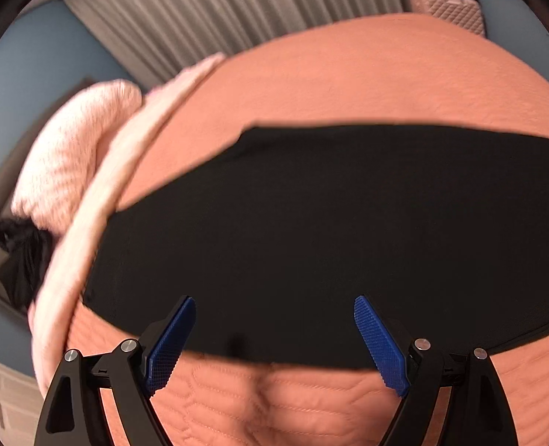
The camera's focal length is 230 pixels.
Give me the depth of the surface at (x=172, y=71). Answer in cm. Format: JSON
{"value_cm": 162.3}
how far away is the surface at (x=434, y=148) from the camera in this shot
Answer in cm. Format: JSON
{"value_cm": 19.7}
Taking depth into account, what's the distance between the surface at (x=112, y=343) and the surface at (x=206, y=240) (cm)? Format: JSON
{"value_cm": 20.7}
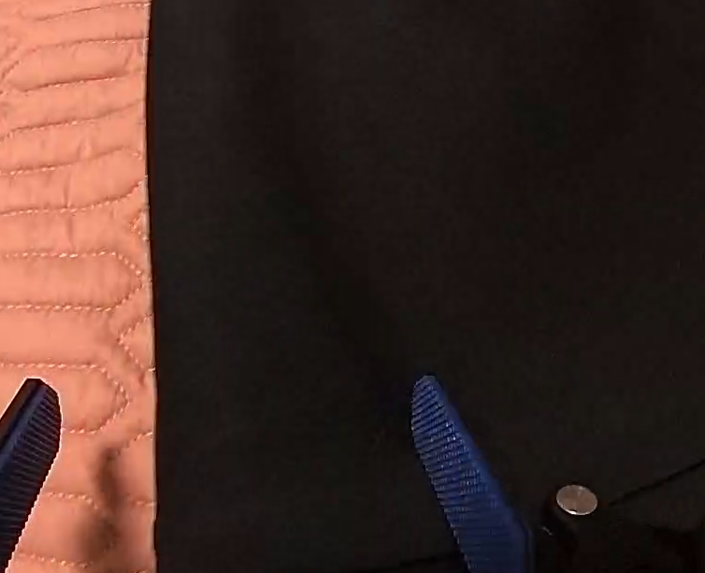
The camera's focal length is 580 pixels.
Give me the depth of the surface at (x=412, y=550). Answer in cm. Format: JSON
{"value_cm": 15.0}
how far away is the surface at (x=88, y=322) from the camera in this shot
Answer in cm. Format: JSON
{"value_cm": 18.2}
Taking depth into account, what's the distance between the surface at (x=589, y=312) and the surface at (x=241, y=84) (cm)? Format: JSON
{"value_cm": 15.2}
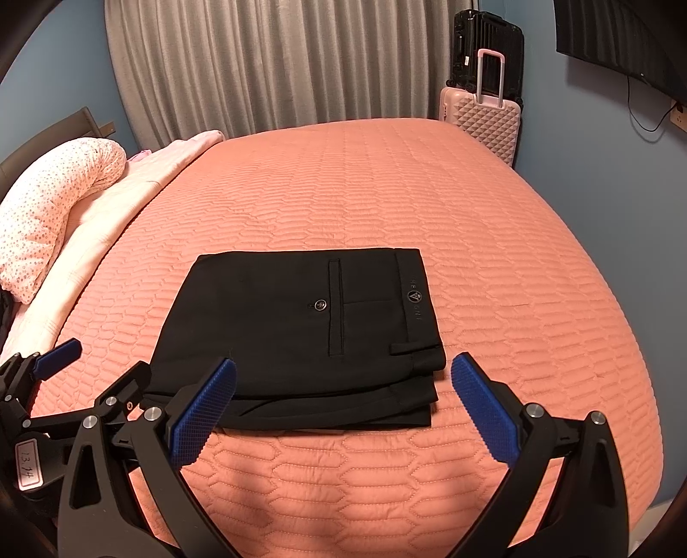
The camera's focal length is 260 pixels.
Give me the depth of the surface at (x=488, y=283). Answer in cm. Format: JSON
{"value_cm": 38.3}
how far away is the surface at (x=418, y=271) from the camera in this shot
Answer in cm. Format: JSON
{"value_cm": 40.8}
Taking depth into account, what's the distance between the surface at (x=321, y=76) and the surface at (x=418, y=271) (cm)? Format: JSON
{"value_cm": 170.8}
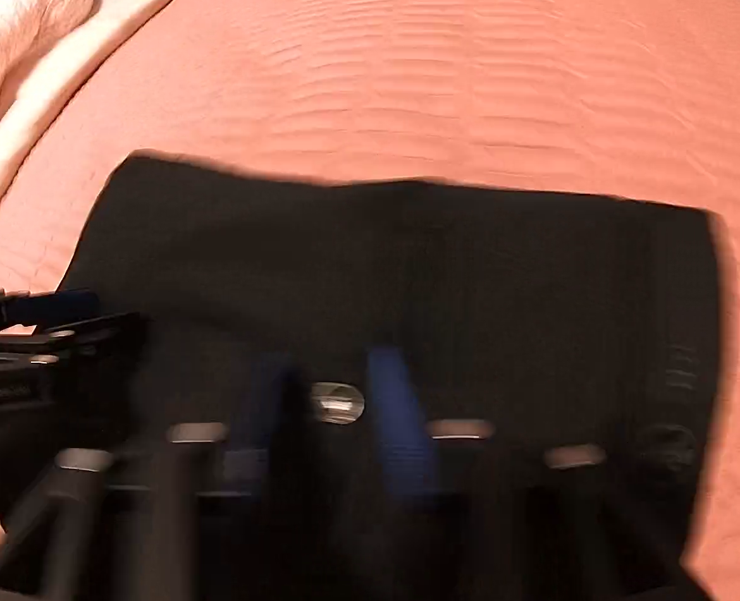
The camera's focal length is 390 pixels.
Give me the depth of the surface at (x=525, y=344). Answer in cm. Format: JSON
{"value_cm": 15.5}
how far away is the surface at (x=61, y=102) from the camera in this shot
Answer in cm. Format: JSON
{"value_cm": 52.3}
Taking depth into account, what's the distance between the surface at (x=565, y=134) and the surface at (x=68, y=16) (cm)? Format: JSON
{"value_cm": 133.2}
